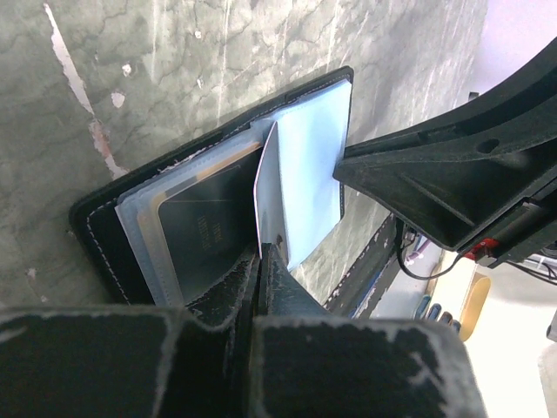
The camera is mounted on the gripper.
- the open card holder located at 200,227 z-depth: 12.2 cm
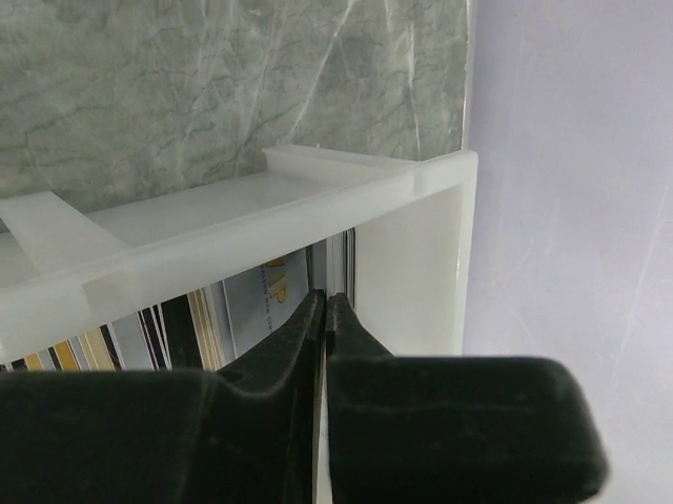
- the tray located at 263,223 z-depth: 9.8 cm
